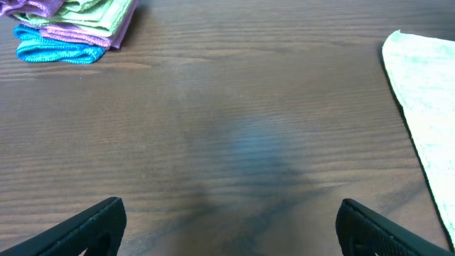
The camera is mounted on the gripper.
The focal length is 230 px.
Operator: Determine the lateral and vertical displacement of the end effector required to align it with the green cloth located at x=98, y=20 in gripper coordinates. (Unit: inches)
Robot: Left: 5.7 inches, up: 2.7 inches
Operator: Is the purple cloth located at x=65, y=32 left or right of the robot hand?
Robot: Left
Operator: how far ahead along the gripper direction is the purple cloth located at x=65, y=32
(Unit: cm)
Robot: Roughly 20.8 centimeters
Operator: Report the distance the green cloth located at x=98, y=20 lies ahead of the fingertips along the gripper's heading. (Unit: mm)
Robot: Roughly 212 millimeters
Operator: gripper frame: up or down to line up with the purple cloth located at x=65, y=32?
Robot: Up
